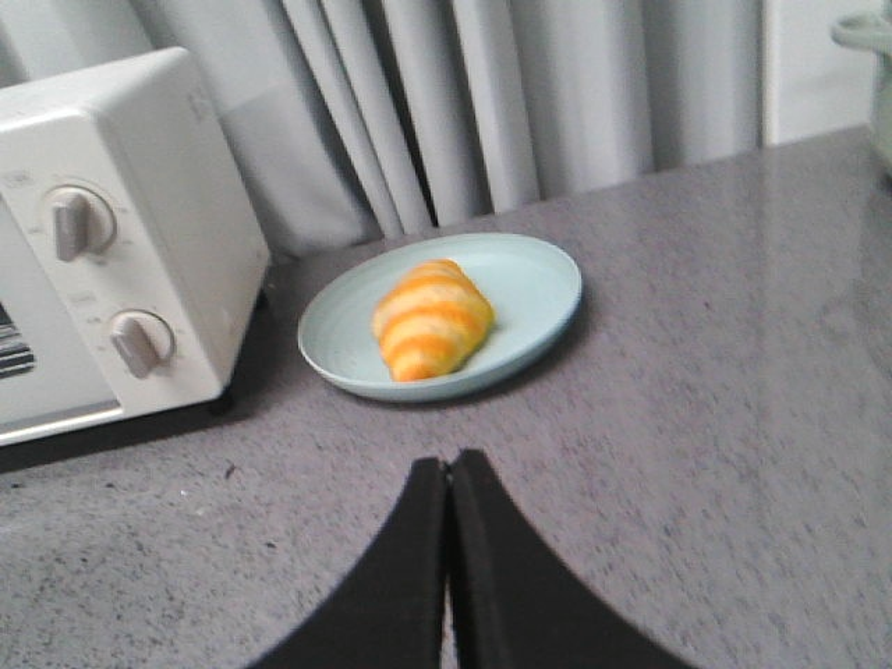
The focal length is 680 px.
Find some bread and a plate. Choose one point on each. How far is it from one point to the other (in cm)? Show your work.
Bread: pixel (432, 321), depth ≈ 42.9 cm
Plate: pixel (531, 282), depth ≈ 50.4 cm
Gap in the image plane ≈ 7.7 cm
Depth gap = 50.4 - 42.9 = 7.5 cm
Straight-line distance = √(gap in the image plane² + depth gap²) = √(7.7² + 7.5²) = 10.7 cm
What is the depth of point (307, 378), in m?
0.47
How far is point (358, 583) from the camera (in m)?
0.08
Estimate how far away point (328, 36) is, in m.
0.60
